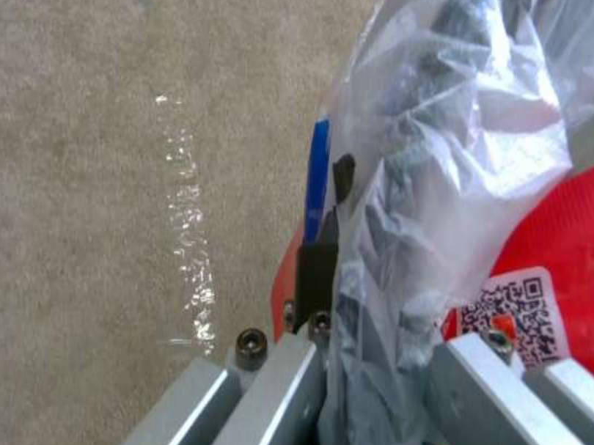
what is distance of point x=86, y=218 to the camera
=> ~41.0cm
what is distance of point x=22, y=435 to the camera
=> ~33.0cm
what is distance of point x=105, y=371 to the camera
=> ~36.9cm
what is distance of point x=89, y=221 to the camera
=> ~41.0cm
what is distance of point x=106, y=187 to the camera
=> ~43.0cm
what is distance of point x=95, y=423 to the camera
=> ~35.2cm
